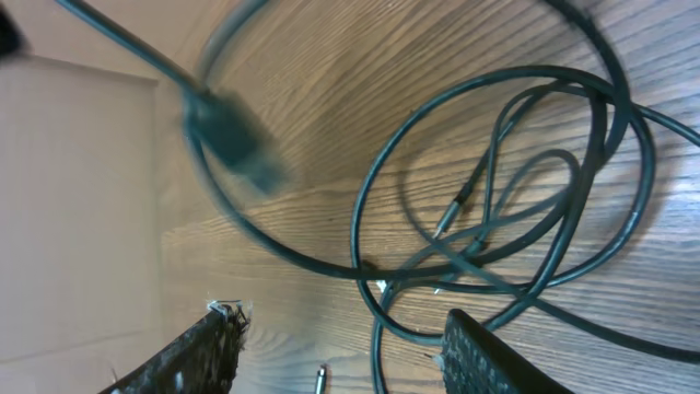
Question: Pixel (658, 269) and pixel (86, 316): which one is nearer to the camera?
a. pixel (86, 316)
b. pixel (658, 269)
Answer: b

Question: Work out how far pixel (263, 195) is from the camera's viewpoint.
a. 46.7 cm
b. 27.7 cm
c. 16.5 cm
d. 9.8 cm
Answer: a

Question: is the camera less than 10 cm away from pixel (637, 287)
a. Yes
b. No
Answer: b

